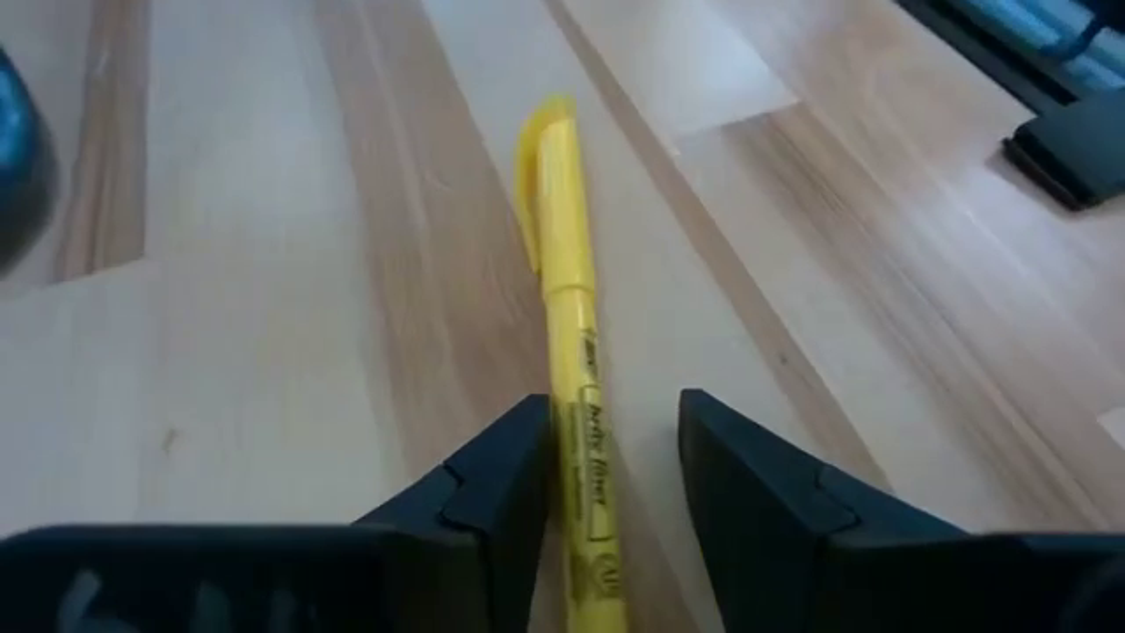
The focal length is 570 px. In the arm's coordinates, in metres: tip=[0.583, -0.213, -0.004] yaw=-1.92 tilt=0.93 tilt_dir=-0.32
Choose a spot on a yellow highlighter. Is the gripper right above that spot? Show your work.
Yellow highlighter: pixel (572, 352)
Spot straight below the gripper: (619, 421)
Gap right in the picture ≈ -0.008 m
Gap up in the picture ≈ 0.005 m
Picture right, in the arm's axes = (cos(yaw), sin(yaw)) = (cos(-1.92), sin(-1.92)) = (-0.342, -0.940)
Picture up, in the arm's axes = (-sin(yaw), cos(yaw)) = (0.940, -0.342)
Move = gap right × picture right + gap up × picture up = -0.008 × (-0.342, -0.940) + 0.005 × (0.940, -0.342) = (0.007, 0.006) m
Target = tip + move = (0.583, -0.213) + (0.007, 0.006) = (0.590, -0.207) m
Length of the move = √(0.007² + 0.006²) = 0.009 m
Lined up (within 0.02 m)? 0.009 < 0.02, so yes
